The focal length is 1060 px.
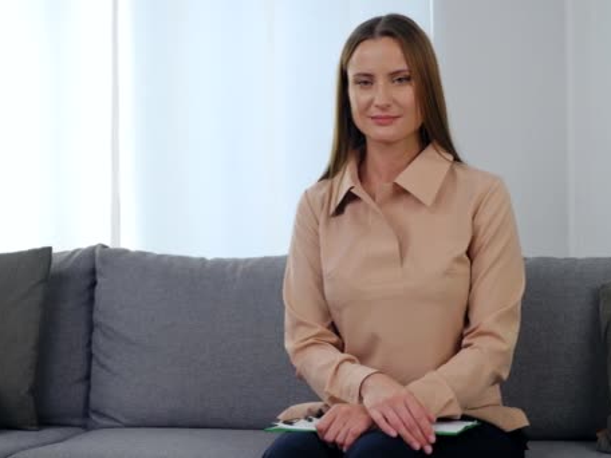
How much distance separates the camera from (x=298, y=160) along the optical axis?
3760mm

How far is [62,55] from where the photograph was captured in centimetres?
390

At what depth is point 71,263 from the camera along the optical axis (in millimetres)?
2751

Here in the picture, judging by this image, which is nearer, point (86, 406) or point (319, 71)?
point (86, 406)

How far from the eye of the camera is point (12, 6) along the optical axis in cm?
390

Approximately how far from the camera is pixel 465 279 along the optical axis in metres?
1.92

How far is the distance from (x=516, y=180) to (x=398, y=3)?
748 millimetres

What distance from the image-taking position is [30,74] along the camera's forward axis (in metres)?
3.90

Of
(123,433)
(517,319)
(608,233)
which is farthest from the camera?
(608,233)

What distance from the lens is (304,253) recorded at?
208cm

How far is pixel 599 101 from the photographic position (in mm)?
3618

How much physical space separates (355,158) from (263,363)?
617 mm

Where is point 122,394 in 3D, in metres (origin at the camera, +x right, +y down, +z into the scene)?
(-0.45, 0.40, 2.58)

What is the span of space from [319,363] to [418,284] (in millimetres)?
231

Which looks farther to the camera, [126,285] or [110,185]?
[110,185]

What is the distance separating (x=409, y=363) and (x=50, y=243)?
7.50 feet

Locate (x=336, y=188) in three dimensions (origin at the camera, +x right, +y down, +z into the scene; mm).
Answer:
(62, -80, 2083)

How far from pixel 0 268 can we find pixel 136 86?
4.58 feet

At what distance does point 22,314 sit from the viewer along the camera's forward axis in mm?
2578

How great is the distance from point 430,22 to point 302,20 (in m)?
0.45

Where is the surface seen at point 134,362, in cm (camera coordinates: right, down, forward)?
(-42, 33, 260)

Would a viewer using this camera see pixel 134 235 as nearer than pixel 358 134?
No

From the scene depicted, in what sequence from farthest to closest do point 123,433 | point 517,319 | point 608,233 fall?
point 608,233, point 123,433, point 517,319
